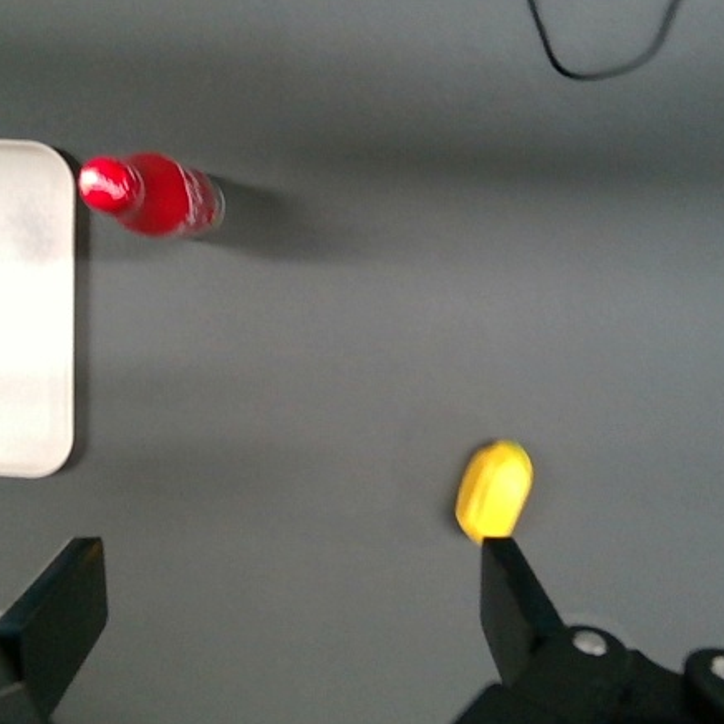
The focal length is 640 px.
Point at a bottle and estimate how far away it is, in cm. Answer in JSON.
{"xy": [154, 196], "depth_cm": 35.5}
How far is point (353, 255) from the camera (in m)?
0.505
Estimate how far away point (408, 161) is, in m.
0.496
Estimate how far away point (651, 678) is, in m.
0.094
